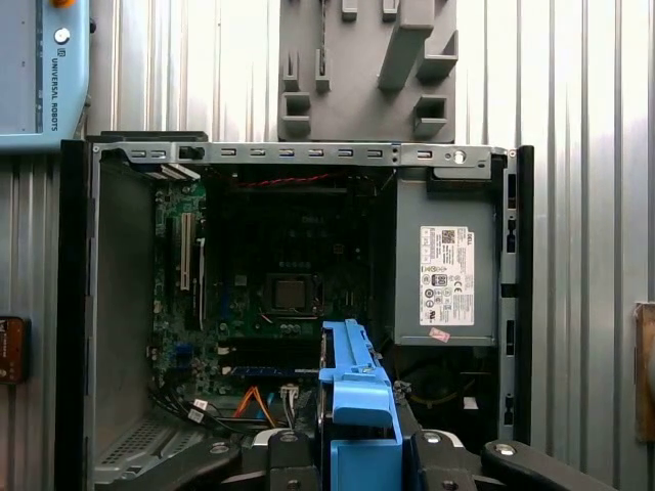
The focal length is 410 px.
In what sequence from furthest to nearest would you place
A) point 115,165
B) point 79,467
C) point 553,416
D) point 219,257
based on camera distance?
1. point 553,416
2. point 219,257
3. point 115,165
4. point 79,467

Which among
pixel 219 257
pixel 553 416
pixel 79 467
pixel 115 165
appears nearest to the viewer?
pixel 79 467

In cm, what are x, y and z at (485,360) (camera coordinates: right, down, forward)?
(12.4, 8.7, 31.7)

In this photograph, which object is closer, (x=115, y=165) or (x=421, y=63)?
(x=115, y=165)

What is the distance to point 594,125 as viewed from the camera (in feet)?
1.54

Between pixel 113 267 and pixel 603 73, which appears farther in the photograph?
pixel 603 73

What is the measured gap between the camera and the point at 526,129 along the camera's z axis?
18.53 inches

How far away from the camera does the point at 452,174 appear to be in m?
0.30

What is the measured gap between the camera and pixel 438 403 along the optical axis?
1.366 feet

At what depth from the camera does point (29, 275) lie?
473mm

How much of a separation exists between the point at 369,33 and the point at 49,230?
44.0 cm

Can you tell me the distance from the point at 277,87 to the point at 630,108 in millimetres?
415

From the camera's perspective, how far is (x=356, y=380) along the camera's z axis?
138 millimetres

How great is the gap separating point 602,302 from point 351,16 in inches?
17.29

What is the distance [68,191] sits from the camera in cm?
30.2

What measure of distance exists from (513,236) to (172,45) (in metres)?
0.43

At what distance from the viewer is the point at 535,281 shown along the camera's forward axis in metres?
0.47

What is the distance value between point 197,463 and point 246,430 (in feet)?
1.08

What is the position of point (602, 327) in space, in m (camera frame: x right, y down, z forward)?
(0.320, 0.091, 0.466)

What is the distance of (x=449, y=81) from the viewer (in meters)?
0.47

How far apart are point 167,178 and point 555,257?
45.1 centimetres

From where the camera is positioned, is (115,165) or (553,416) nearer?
(115,165)

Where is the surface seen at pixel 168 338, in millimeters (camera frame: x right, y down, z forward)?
(-179, 99, 454)
